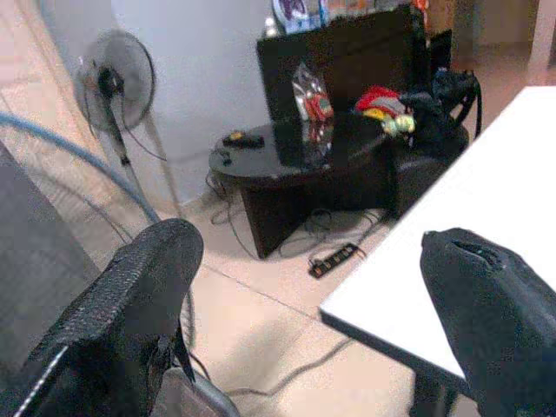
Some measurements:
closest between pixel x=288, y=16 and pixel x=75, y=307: Pixel x=75, y=307.
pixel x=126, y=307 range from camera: 6.1 centimetres.
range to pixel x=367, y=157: 97.9 centimetres.
